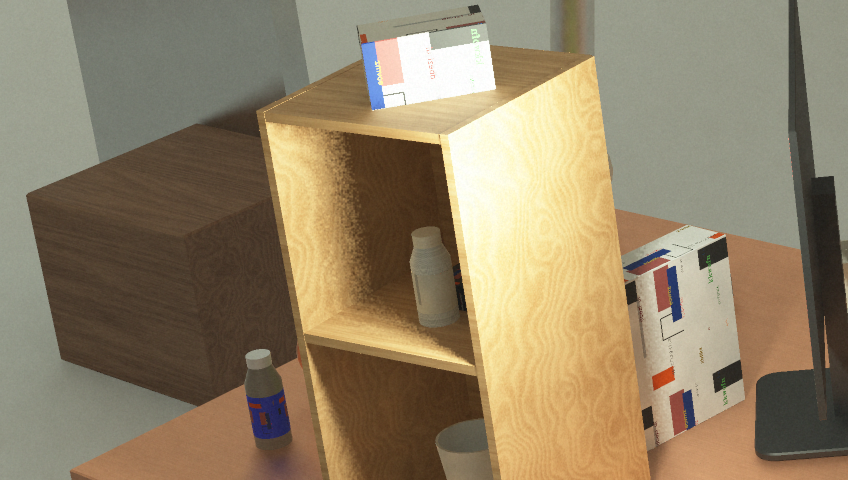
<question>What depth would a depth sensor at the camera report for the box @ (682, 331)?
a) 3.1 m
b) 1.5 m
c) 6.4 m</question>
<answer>a</answer>
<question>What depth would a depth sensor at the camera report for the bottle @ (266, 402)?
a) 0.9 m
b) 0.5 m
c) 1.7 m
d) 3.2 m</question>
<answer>d</answer>
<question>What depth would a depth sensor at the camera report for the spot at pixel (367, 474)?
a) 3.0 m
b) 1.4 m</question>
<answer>a</answer>
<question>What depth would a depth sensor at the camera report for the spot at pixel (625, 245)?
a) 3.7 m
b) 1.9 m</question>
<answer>a</answer>
